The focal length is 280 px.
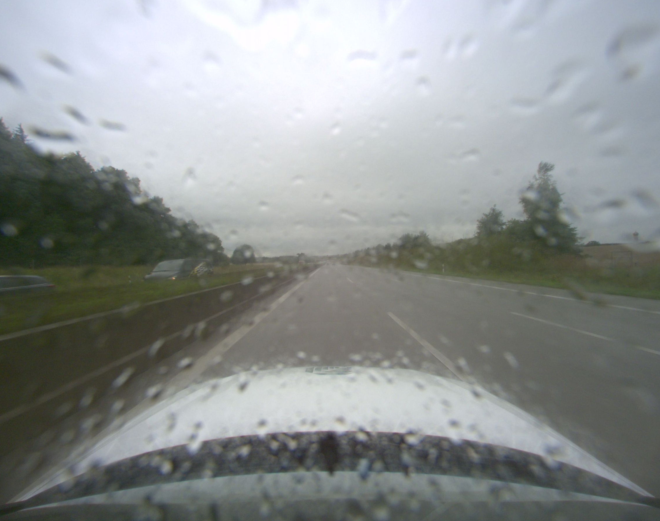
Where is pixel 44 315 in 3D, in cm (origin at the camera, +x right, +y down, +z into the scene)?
(-360, 68, 350)

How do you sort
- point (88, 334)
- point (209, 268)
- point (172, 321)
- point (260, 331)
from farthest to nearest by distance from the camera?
point (209, 268) > point (260, 331) > point (172, 321) > point (88, 334)

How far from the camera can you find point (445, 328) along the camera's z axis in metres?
6.27

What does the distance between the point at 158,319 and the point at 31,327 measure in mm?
1766

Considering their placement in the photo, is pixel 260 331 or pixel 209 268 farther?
pixel 209 268

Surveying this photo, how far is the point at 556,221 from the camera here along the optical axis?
1234 inches

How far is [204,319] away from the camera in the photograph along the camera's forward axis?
20.5 ft

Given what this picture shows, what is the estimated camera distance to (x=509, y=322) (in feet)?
22.8

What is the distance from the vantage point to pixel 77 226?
45.6 meters

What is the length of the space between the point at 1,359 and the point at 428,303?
9.79m

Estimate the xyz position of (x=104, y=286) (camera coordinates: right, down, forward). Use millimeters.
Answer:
(-5631, 633, 6953)

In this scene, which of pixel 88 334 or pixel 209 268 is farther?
pixel 209 268

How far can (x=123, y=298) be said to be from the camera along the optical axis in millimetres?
5308

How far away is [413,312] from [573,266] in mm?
25758

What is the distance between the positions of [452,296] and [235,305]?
868 cm

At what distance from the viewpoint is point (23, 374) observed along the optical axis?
2.48 metres

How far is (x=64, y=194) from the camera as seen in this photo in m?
45.0

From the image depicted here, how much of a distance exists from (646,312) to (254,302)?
11564 mm

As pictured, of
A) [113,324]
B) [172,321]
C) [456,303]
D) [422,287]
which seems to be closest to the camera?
[113,324]

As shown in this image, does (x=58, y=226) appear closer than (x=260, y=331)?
No

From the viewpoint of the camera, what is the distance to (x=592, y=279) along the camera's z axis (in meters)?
17.2

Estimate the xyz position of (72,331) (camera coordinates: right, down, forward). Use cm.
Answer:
(-282, 76, 304)

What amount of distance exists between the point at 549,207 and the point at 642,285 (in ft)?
70.5
